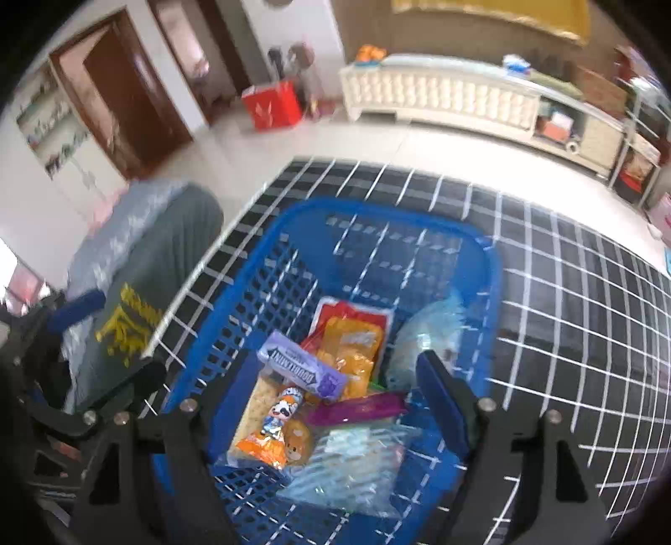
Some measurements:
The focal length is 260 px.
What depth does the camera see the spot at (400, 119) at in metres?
1.36 m
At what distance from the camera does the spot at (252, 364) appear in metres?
0.11 m
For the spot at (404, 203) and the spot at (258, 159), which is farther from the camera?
the spot at (258, 159)
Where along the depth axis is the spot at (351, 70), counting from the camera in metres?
1.12 m
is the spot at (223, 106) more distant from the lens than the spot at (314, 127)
yes
